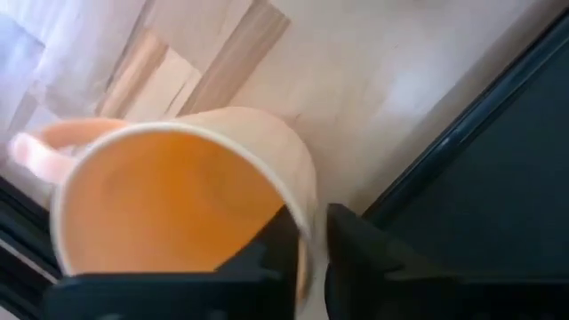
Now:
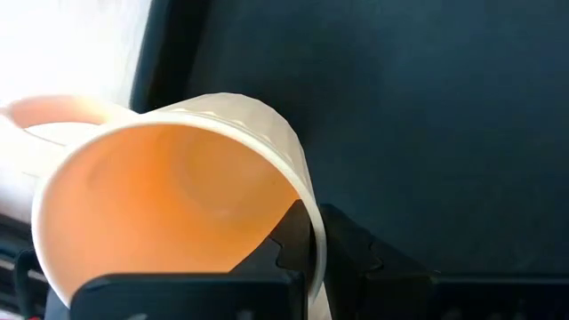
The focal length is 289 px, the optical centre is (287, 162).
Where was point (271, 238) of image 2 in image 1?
on the gripper
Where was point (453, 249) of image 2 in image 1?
out of view
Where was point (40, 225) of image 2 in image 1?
moved
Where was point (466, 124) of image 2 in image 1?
out of view
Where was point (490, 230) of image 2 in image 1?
out of view
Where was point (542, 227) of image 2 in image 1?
out of view
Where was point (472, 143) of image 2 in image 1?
out of view
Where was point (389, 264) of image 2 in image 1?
on the gripper
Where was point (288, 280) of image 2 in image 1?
on the gripper
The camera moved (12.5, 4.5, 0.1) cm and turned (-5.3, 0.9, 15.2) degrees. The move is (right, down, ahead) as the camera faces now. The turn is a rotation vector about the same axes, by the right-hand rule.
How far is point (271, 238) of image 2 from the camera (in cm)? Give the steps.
Same point in image 1: it moves with the camera, so can't triangulate
Depth ≈ 7.4 cm
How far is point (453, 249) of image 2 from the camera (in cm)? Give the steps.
Same point in image 1: out of view, so can't triangulate
Depth ≈ 20.6 cm
